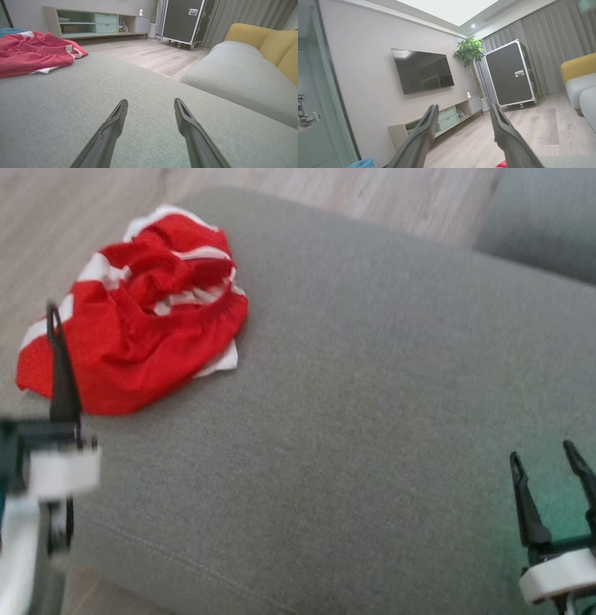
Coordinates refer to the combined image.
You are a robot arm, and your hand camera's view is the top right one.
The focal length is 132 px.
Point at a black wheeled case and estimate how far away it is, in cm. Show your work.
Pixel: (510, 74)
Edges: (496, 48), (515, 104)
Span in the image = sqrt((515 - 496)^2 + (104 - 48)^2) = 59 px
Actual span: about 119.2 cm
Distance = focal length * actual span / span in the image = 132 * 119.2 / 59 = 266.7 cm
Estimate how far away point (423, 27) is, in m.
2.694
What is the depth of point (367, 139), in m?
1.574
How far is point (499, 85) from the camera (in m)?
2.737
